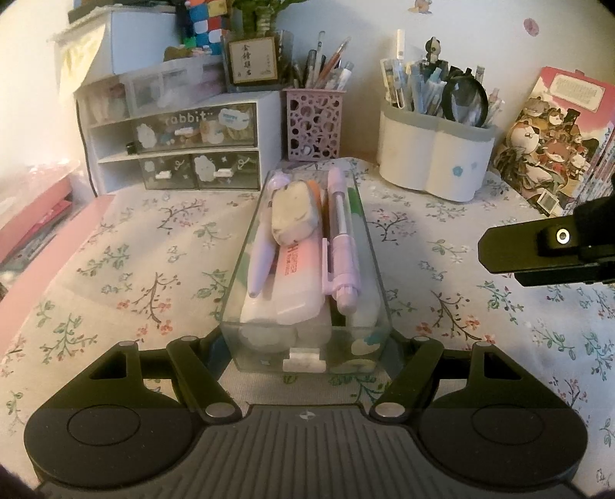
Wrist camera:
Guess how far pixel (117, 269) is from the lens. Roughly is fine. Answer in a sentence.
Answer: The camera sees pixel (117, 269) at a depth of 193 mm.
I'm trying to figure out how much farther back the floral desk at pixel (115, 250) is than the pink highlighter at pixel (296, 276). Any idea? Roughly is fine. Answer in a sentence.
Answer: Compared with the pink highlighter at pixel (296, 276), the floral desk at pixel (115, 250) is farther from the lens by 83 mm.
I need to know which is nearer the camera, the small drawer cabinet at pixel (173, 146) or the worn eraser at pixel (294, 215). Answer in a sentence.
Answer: Looking at the small drawer cabinet at pixel (173, 146) and the worn eraser at pixel (294, 215), the camera sits closer to the worn eraser.
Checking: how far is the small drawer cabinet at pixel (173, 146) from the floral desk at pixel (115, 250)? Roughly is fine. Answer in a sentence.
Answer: distance from the small drawer cabinet at pixel (173, 146) to the floral desk at pixel (115, 250) is roughly 122 mm
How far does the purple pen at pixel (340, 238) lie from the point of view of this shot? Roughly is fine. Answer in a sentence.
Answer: The camera sees the purple pen at pixel (340, 238) at a depth of 141 mm.
